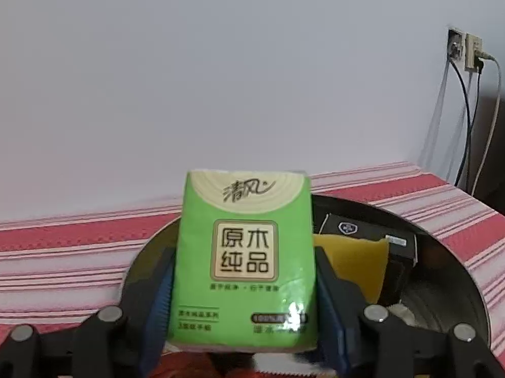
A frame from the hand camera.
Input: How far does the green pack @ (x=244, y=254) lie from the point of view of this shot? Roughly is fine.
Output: Measured from the camera, the green pack @ (x=244, y=254) is 11 cm away.
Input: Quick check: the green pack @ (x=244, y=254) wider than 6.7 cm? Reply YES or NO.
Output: NO.
